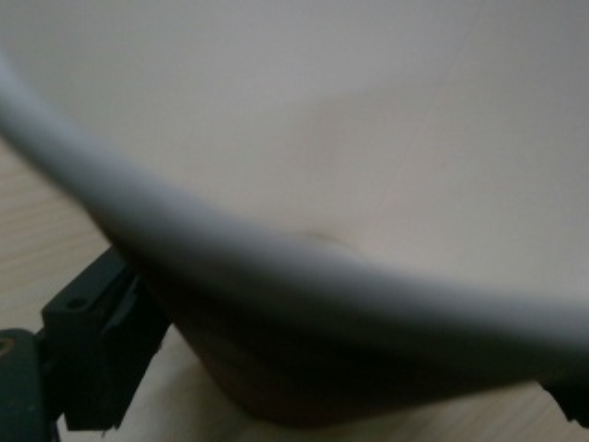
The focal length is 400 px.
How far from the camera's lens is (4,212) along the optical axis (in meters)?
0.139

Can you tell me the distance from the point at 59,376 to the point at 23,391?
0.012 metres

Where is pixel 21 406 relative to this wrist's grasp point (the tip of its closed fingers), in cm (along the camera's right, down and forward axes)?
(-4.5, 1.8, -6.0)

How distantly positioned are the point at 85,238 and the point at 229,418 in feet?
0.258

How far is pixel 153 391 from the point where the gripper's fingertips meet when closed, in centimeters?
6.4

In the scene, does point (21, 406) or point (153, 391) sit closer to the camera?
point (21, 406)

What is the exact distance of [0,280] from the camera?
0.409 ft

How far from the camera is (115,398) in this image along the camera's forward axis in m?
0.069

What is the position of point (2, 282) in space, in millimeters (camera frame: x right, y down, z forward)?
(-93, 20, 124)

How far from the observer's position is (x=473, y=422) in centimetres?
11.9

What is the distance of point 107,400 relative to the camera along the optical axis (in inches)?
2.69

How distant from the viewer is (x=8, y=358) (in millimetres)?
61

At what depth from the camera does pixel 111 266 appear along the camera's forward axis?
0.078m

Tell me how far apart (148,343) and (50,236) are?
84 mm

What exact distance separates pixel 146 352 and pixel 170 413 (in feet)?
0.143

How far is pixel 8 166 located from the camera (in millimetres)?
151

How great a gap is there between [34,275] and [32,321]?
16 mm

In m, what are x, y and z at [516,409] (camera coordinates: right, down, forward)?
(0.068, 0.058, 0.123)

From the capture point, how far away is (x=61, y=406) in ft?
0.221

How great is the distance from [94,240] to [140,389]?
2.17 inches

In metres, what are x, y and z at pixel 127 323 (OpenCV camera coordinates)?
(-0.030, 0.018, 0.071)
